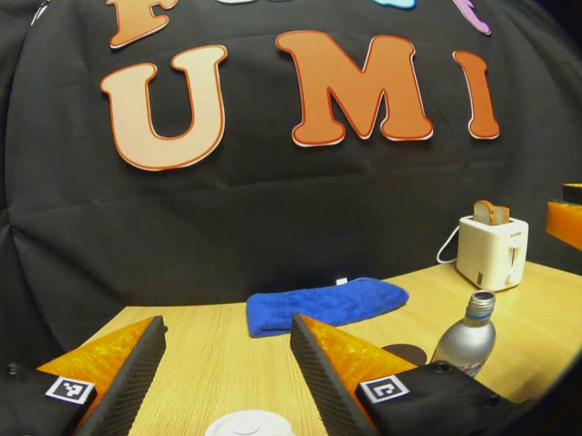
Is the distance from the camera to the point at [112, 251] greater than the distance to the point at [170, 344]? (Y/N) Y.
What's the camera depth reading for the point at [105, 317]? Reply in plain English. The distance between the lens and the point at [105, 317] is 57.1 centimeters.
Calculate the distance from the point at [402, 92] to the point at [112, 251]. Reply in plain English. The real-world distance between the point at [402, 92] and the point at [112, 251] is approximately 84.7 centimeters.
Need depth of the point at [204, 71] from the camera. Reply in plain English. The camera's distance to the point at [204, 71] comes out to 51.5 centimeters.
The point at [170, 344] and the point at [333, 175]: distance? Reply in plain English. Going straight from the point at [170, 344] to the point at [333, 175] covers 53.4 centimeters.
depth of the point at [333, 175]
Reply in plain English. The distance between the lens and the point at [333, 175] is 59.9 centimeters.
What's the distance to the point at [402, 92] from the camera position? Reply in plain English. Seen from the camera, the point at [402, 92] lies at a depth of 55.5 centimeters.
For this image, determine the depth of the point at [86, 48]. Reply in plain English. From where the picture was taken, the point at [86, 48] is about 45.6 centimeters away.
